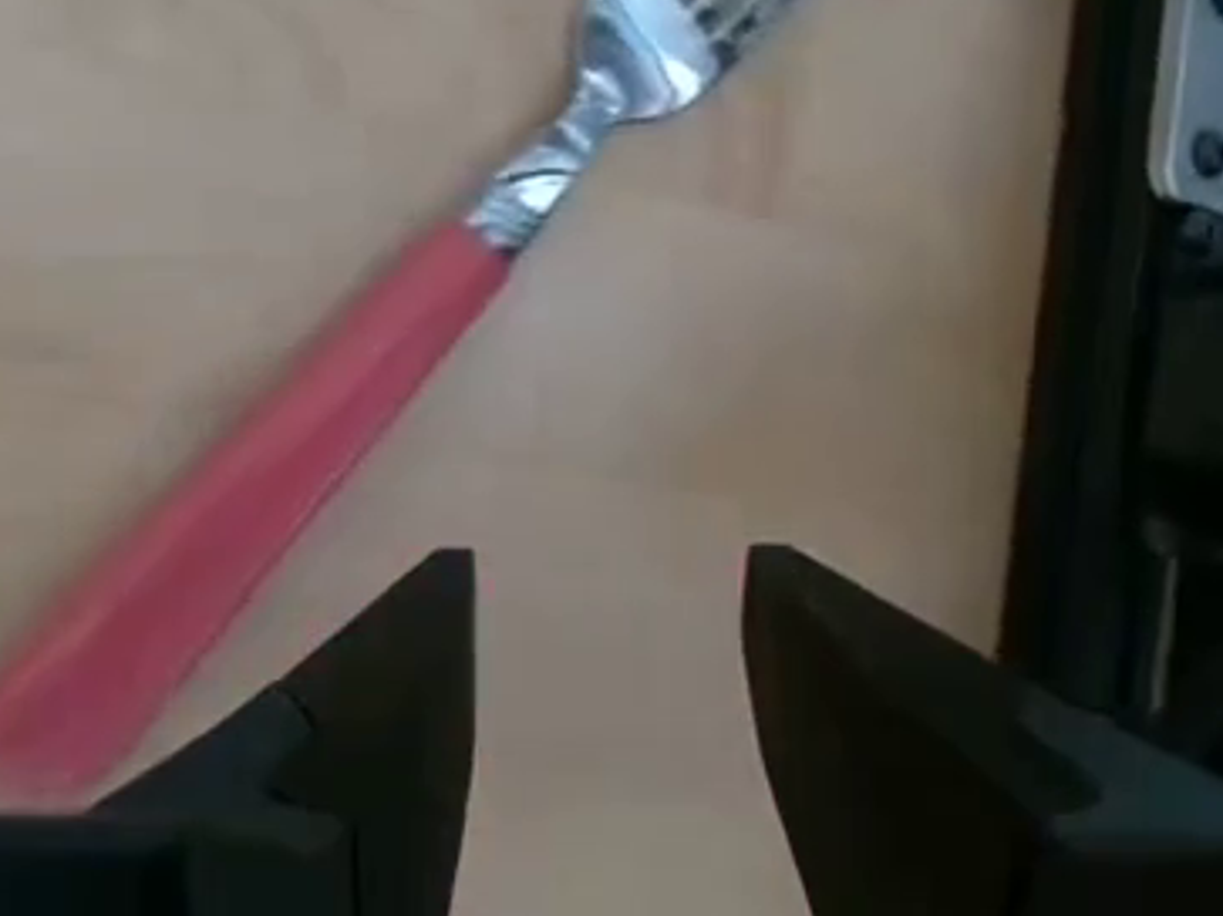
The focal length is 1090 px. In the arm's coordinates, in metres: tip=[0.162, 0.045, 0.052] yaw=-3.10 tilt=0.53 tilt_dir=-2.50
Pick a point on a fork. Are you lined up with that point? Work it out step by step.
Fork: at (426, 328)
Where the gripper would land: (390, 496)
Error right in the image: about 0.003 m
Error up in the image: about 0.025 m
Image right, in the arm's axes = (cos(yaw), sin(yaw)) = (cos(-3.10), sin(-3.10)) = (-0.999, -0.042)
Image up, in the arm's axes = (-sin(yaw), cos(yaw)) = (0.042, -0.999)
Move = error right * image right + error up * image up = 0.003 * (-0.999, -0.042) + 0.025 * (0.042, -0.999) = (-0.002, -0.025) m
New position = tip + move = (0.162, 0.045) + (-0.002, -0.025) = (0.160, 0.020) m
Length of the move = sqrt((-0.002)^2 + (-0.025)^2) = 0.025 m
Lined up (within 0.02 m)? 0.025 >= 0.02, so no
